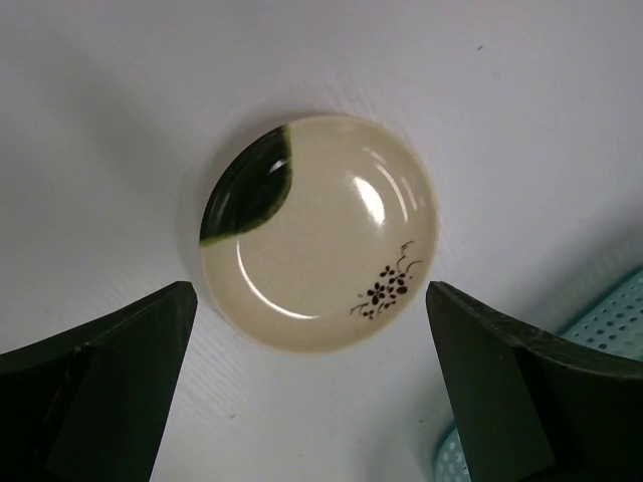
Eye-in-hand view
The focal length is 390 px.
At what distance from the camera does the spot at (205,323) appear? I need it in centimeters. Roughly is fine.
25 cm
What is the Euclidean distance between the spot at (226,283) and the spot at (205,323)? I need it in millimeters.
30 mm
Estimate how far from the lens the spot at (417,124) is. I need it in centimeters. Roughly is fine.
25 cm
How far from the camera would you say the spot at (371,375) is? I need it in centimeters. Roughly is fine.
30 cm
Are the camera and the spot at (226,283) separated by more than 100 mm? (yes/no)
yes
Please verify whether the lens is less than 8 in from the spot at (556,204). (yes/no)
no
